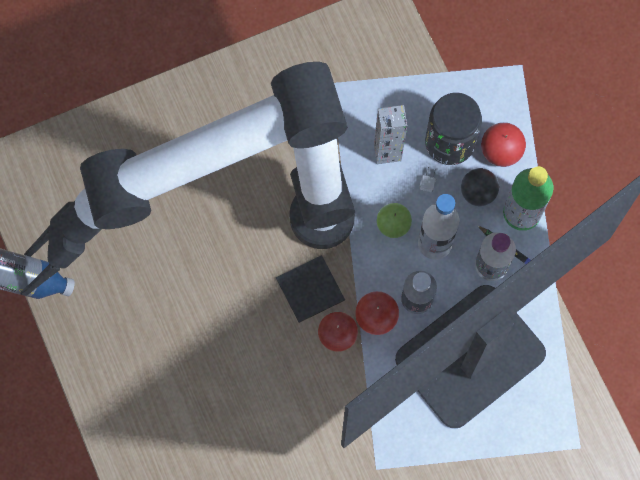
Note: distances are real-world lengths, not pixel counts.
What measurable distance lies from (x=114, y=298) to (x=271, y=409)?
1.096 ft

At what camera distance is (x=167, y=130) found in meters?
2.742

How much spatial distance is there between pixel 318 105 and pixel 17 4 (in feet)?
5.604

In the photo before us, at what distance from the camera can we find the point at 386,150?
2660 mm

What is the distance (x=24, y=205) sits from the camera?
2702mm

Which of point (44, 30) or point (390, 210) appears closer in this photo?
point (390, 210)

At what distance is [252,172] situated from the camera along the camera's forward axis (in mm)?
2721

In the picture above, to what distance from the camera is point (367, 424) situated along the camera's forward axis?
7.871ft

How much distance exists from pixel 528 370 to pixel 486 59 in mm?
1169

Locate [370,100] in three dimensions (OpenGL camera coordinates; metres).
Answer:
(0.091, 0.250, -2.759)

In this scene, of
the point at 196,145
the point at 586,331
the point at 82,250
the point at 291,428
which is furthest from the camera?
the point at 586,331

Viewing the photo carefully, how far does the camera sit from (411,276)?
2572mm

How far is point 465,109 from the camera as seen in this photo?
2.608m

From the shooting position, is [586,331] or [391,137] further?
[586,331]

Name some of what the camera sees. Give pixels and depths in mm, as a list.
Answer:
- bottle (528,198): 2545 mm

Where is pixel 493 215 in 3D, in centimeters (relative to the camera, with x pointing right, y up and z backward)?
(30.4, 4.3, -269.9)

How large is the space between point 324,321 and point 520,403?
0.360m

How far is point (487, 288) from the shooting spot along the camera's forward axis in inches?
104.38
